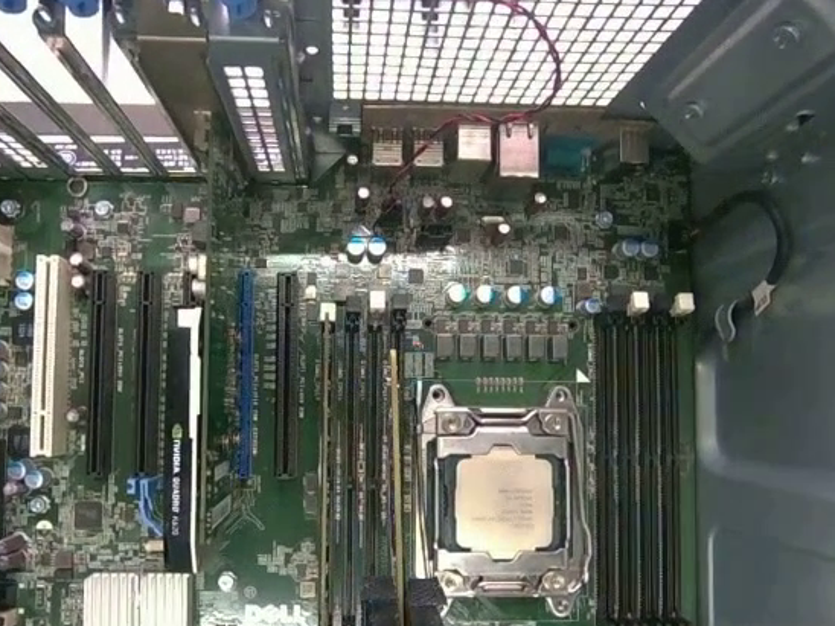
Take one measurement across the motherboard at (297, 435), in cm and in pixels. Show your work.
True size ≈ 30.5 cm
Opposite edges: (11, 454), (692, 410)
Size in the image = √((692 - 11)² + (454 - 410)²) = 682 px
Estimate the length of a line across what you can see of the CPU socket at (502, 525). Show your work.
True size ≈ 8.2 cm
Opposite edges: (501, 595), (504, 408)
Size in the image = √((504 - 501)² + (595 - 408)²) = 187 px
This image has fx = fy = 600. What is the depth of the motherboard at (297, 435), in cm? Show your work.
Depth = focal length · true size / size in the image = 600 · 30.5 / 682 = 26.8 cm
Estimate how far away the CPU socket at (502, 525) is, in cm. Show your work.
Depth = focal length · true size / size in the image = 600 · 8.2 / 187 = 26.3 cm
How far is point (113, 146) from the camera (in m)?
0.24
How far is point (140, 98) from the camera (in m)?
0.20
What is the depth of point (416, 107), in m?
0.24
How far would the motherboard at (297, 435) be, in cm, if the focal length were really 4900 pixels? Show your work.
Depth = focal length · true size / size in the image = 4900 · 30.5 / 682 = 219.1 cm
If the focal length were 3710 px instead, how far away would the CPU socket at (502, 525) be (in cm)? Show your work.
Depth = focal length · true size / size in the image = 3710 · 8.2 / 187 = 162.7 cm
